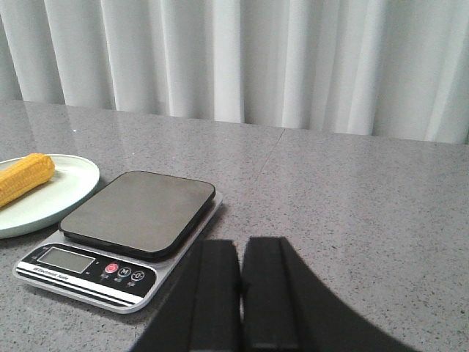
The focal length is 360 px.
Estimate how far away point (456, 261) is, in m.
0.383
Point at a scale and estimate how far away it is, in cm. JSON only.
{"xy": [113, 252], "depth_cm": 36.7}
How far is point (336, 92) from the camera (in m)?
0.702
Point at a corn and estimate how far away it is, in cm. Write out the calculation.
Pixel: (33, 170)
Endpoints: (14, 163), (29, 189)
Size in pixels = sqrt((29 - 14)^2 + (189 - 163)^2) = 30 px
Actual size: about 4.0 cm
Depth = focal length * actual size / size in pixels = 360 * 4.0 / 30 = 48.0 cm
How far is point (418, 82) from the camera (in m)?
0.651
